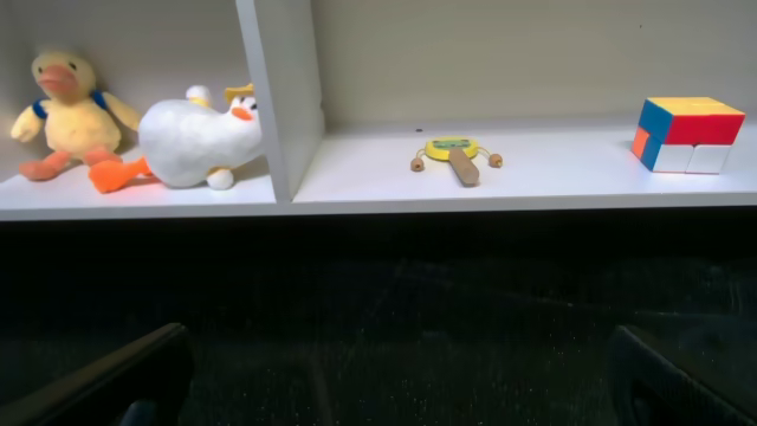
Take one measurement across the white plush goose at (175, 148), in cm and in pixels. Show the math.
True size ≈ 7.3 cm
Edges: (173, 99), (177, 185)
Size in pixels = √((177 - 173)² + (185 - 99)²) = 86 px
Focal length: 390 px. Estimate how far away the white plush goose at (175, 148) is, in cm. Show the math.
Depth = focal length × true size / size in pixels = 390 × 7.3 / 86 = 33.1 cm
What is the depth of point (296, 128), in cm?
33.2
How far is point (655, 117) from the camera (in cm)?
32.6
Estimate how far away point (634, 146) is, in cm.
35.8
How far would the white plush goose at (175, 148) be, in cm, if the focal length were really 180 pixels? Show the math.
Depth = focal length × true size / size in pixels = 180 × 7.3 / 86 = 15.3 cm
